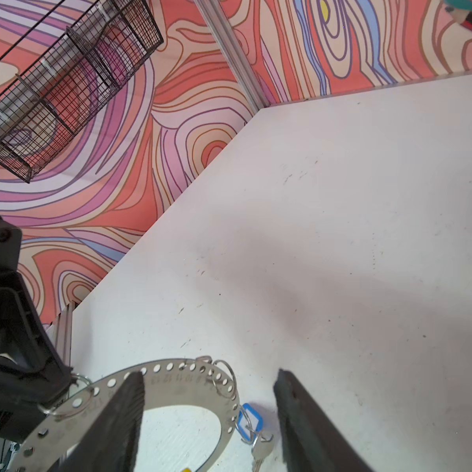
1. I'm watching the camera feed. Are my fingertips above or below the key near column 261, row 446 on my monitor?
Above
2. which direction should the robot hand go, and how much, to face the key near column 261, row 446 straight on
Right by 4.8 centimeters, down by 15.6 centimeters
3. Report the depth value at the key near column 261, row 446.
~21.7 centimeters
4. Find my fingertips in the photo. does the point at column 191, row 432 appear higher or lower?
Lower
